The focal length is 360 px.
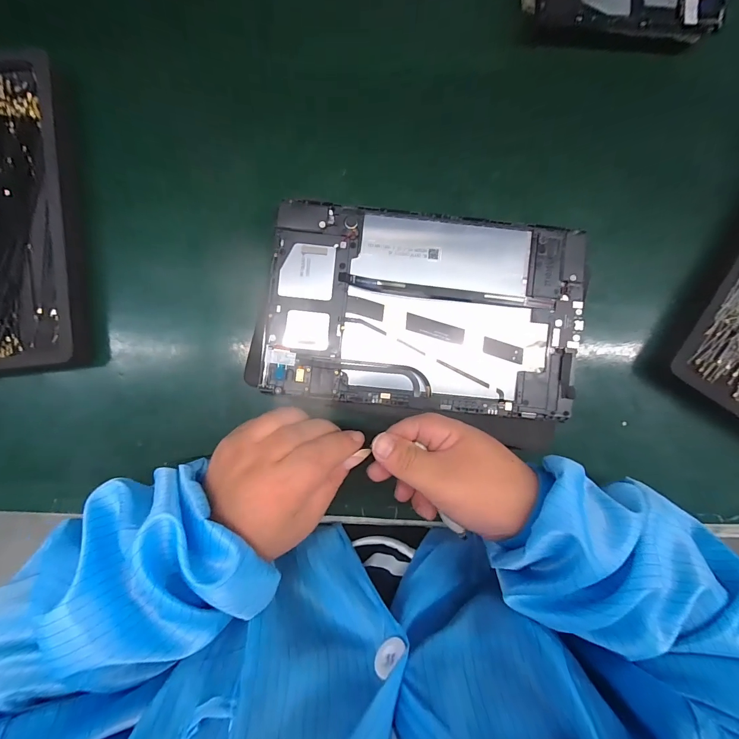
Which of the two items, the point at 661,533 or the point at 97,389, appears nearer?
the point at 661,533

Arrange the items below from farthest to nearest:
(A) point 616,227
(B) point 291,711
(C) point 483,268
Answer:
(A) point 616,227, (C) point 483,268, (B) point 291,711

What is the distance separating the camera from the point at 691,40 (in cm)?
30.2

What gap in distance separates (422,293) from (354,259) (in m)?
0.059

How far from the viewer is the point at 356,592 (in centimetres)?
23.5

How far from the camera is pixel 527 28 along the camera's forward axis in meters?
0.300

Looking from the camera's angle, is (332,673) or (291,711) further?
(332,673)

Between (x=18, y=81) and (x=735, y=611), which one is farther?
(x=18, y=81)

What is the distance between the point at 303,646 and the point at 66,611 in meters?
0.118

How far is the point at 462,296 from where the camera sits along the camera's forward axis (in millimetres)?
279

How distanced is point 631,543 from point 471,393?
0.129 m

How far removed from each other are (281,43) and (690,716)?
1.759 ft

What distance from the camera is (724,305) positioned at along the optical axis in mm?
289

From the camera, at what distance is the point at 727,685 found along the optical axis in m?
0.178

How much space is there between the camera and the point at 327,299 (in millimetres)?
275

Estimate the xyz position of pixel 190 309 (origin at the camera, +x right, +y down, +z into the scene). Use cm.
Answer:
(-15.1, -5.0, 30.0)

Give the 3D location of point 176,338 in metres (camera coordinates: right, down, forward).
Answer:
(-0.163, -0.026, 0.299)

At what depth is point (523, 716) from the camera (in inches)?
6.58

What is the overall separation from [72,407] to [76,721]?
0.694 feet

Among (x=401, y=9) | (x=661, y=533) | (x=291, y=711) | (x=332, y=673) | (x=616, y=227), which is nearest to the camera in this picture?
(x=291, y=711)

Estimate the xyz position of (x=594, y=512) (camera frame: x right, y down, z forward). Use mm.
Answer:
(130, 83, 205)

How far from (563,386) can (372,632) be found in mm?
216

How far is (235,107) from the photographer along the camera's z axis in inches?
12.39
